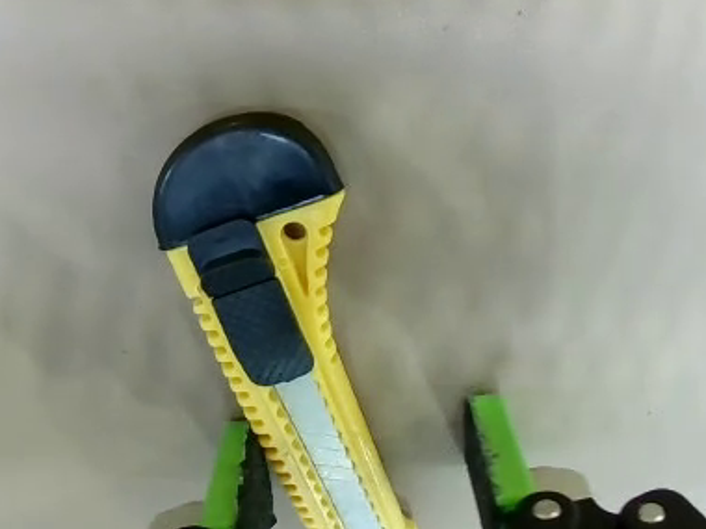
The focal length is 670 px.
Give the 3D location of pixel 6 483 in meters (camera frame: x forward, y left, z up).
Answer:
(0.161, 0.094, -0.061)

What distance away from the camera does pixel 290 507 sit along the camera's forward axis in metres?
0.165

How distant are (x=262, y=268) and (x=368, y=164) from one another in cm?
2.9

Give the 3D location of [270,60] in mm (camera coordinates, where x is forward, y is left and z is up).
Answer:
(121, 15, 38)

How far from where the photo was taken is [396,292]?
141 mm

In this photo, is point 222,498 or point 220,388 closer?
point 222,498

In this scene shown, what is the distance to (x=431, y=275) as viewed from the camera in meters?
0.141

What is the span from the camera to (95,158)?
0.127 m

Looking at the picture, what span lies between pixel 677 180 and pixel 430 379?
0.071m

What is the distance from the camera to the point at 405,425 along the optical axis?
0.512 feet

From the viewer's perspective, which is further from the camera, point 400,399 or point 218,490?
point 400,399

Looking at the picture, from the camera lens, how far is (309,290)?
131 millimetres

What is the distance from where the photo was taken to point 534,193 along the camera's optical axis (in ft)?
0.440

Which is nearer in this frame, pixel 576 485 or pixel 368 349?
pixel 576 485

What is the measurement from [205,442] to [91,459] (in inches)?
1.23

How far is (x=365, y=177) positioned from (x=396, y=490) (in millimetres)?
82

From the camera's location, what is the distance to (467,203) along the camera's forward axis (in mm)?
134

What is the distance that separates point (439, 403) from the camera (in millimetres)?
154

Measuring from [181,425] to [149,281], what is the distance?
38 mm

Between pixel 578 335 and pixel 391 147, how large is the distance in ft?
0.204

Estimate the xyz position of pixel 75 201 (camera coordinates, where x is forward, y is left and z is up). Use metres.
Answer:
(0.130, 0.057, 0.013)
